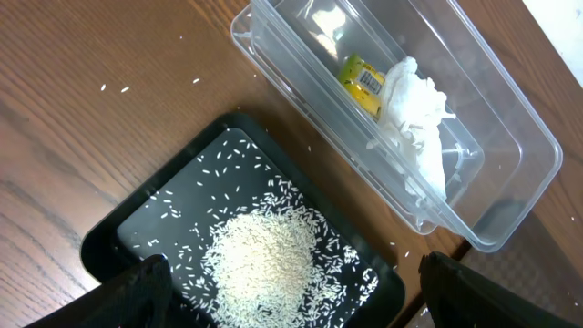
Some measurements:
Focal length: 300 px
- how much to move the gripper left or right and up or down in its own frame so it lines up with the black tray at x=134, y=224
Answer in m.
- Move 0.15 meters left and 0.10 meters down.
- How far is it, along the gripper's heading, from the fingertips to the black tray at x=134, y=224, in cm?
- It's 16 centimeters.
